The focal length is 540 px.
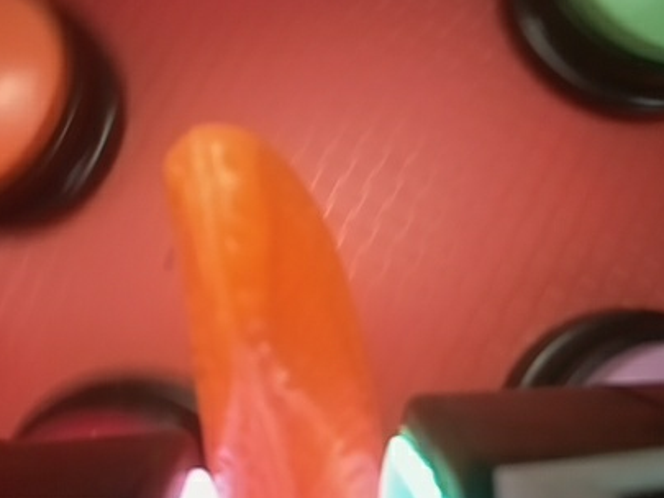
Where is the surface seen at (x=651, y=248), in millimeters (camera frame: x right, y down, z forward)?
(106, -1, 181)

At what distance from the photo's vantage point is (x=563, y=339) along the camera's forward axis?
16.9cm

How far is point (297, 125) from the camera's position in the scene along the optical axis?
0.597 ft

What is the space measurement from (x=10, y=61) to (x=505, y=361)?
0.590ft

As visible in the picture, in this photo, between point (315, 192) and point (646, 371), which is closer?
point (646, 371)

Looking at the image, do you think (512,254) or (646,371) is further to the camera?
(512,254)

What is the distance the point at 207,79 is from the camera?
18.3cm

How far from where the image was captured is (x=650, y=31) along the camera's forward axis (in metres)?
0.152

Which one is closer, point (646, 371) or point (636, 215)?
point (646, 371)

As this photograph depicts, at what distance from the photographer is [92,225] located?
0.179 metres

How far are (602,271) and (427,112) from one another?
78 millimetres

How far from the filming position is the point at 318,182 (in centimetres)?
18.0

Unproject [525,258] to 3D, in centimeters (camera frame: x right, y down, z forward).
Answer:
(6.3, 0.3, 18.0)

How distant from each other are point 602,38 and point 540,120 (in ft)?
0.104

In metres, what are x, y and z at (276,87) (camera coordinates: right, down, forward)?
(-0.019, -0.054, 0.183)

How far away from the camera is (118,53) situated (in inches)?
7.24

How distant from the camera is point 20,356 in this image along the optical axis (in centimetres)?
17.5

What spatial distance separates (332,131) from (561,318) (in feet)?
0.319

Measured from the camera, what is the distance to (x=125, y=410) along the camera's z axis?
153mm

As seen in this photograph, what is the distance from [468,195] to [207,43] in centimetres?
10.2

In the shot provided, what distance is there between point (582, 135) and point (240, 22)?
121 millimetres
